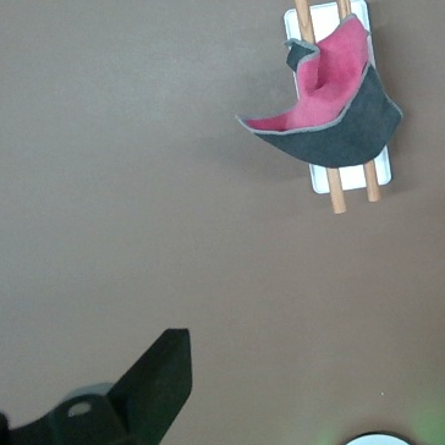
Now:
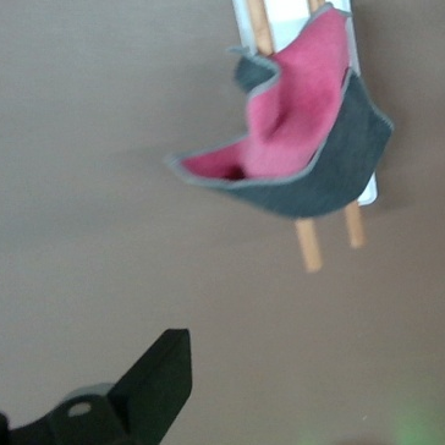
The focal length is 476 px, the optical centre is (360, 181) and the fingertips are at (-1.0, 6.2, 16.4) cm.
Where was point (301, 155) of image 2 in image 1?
[333, 108]
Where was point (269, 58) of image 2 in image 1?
[312, 44]
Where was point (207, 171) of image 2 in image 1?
[262, 127]
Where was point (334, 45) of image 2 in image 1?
[357, 39]
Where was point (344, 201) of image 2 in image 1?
[363, 156]
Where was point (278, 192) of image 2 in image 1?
[315, 139]
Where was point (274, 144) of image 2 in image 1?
[314, 97]
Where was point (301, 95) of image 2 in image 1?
[333, 72]
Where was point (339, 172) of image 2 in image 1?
[360, 130]
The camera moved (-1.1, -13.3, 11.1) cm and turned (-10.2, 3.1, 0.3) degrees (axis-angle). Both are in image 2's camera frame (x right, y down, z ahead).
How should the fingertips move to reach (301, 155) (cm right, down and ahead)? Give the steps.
Match in image 1: (333, 108)
Lens distortion: small
With the camera's turn undone = (333, 108) rotated by (10.2, -3.1, -0.3) degrees = (305, 17)
Disparity in y = 17 − 155 = -138 px
Pixels from centre = 17 − 181 = -164 px
Depth = (focal length × move down − pixels from centre × move ahead) / disparity = (476 × (-13.3) − (-164) × 11.1) / (-138) = (-6330.8 − (-1820.4)) / (-138) = -4510.4 / (-138) = 32.7 cm
Right of the camera = (x − centre x) × depth / focal length = (301 − 360) × 32.7 / 476 = -4.1 cm
Down from the camera = (y − centre y) × depth / focal length = (155 − 181) × 32.7 / 476 = -1.8 cm
From the fingertips = (right, down, depth) − fingertips = (-4.1, -1.8, 32.7) − (-1.0, 6.2, 16.4) = (-3.1, -8.0, 16.3) cm
Between the fingers? no
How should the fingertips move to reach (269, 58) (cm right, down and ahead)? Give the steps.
Match in image 1: (312, 44)
Lens distortion: small
With the camera's turn undone = (312, 44) rotated by (10.2, -3.1, -0.3) degrees = (280, -55)
Disparity in y = -55 − 58 = -113 px
Pixels from centre = -55 − 181 = -236 px
Depth = (focal length × move down − pixels from centre × move ahead) / disparity = (476 × (-13.3) − (-236) × 11.1) / (-113) = (-6330.8 − (-2619.6)) / (-113) = -3711.2 / (-113) = 32.8 cm
Right of the camera = (x − centre x) × depth / focal length = (269 − 360) × 32.8 / 476 = -6.3 cm
Down from the camera = (y − centre y) × depth / focal length = (58 − 181) × 32.8 / 476 = -8.5 cm
From the fingertips = (right, down, depth) − fingertips = (-6.3, -8.5, 32.8) − (-1.0, 6.2, 16.4) = (-5.3, -14.7, 16.4) cm
Between the fingers? no
